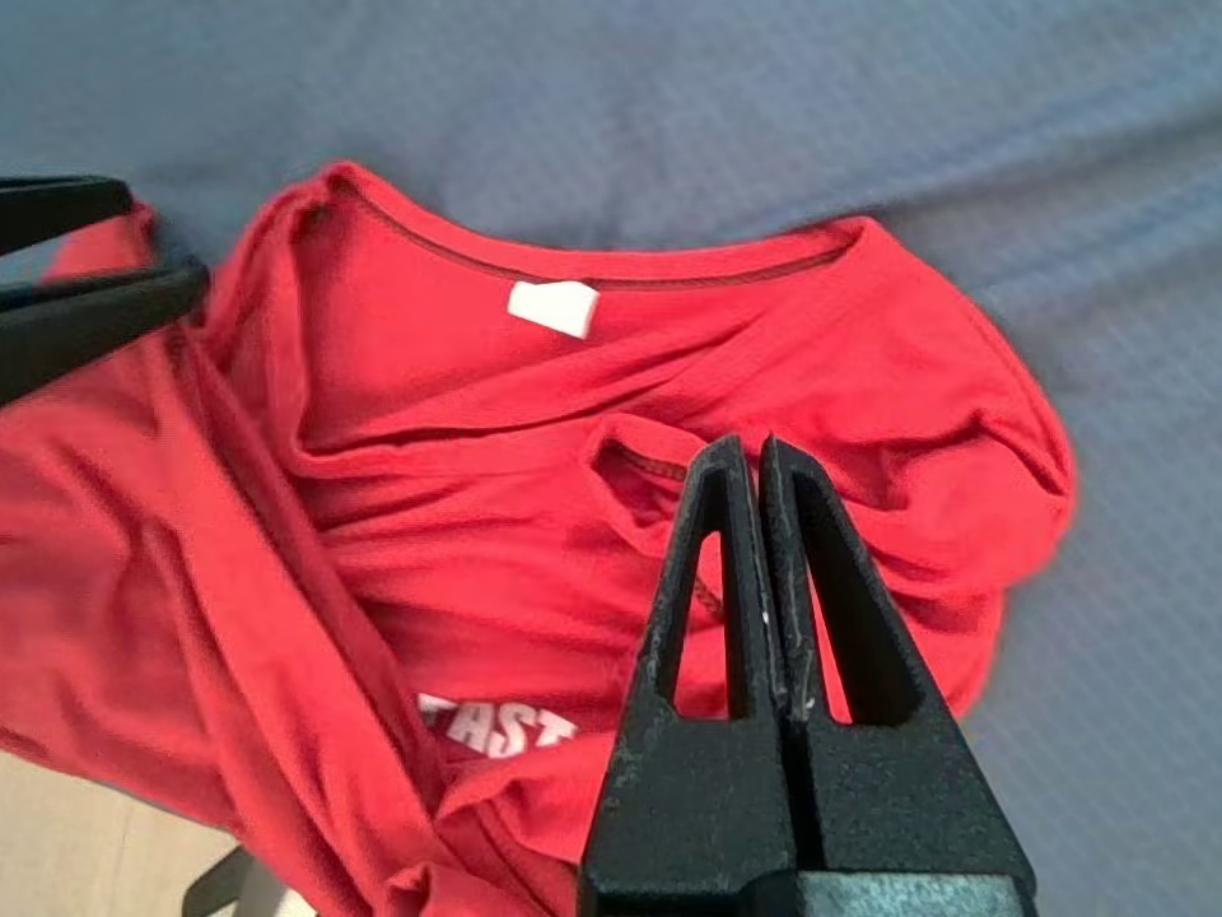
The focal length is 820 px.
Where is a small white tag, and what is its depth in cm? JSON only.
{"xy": [550, 303], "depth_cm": 27.2}
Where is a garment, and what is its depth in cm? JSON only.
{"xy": [279, 564], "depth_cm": 26.7}
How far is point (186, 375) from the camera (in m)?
0.272
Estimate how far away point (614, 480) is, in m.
0.264
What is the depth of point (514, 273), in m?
0.273
